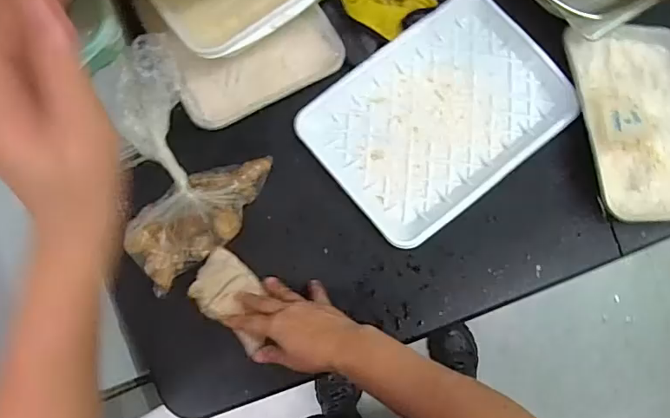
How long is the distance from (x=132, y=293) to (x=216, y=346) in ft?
0.426

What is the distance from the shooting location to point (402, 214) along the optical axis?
620 mm

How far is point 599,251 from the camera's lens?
606 mm

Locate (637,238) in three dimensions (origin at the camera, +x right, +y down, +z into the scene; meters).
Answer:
(0.383, 0.012, 0.598)

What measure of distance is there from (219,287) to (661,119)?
59.8 cm

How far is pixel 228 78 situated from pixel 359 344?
1.208 ft

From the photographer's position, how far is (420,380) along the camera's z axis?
1.358ft

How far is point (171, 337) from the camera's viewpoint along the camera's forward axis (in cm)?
61.3

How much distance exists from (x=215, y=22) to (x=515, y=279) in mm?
457

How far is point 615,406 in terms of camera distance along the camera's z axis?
1.259 metres

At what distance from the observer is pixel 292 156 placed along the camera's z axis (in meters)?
0.633

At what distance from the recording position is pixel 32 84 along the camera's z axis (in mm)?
196

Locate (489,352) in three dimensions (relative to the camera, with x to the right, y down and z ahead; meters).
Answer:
(0.418, 0.359, 1.342)

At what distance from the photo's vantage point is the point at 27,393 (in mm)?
241

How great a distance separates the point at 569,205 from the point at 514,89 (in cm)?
15.6

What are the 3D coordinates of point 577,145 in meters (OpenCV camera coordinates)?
(0.303, -0.095, 0.622)

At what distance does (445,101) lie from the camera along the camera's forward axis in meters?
0.638
